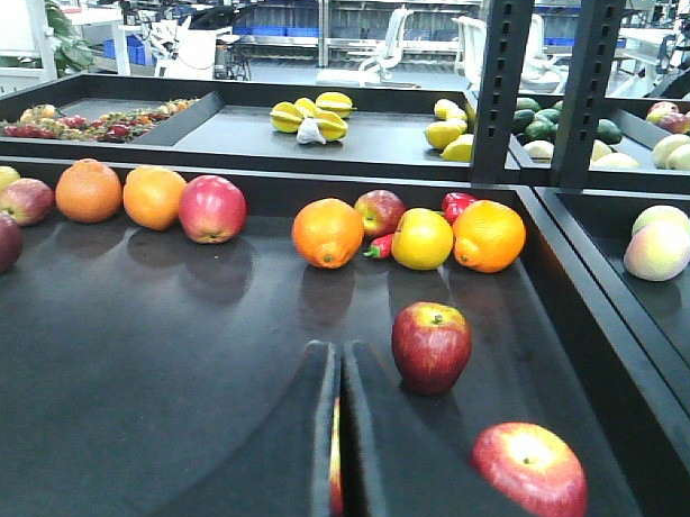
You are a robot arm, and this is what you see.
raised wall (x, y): [583, 319]
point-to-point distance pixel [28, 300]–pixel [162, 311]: 6.3 inches.
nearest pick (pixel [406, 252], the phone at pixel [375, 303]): No phone in this image.
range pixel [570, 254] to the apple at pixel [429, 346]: 10.6 inches.
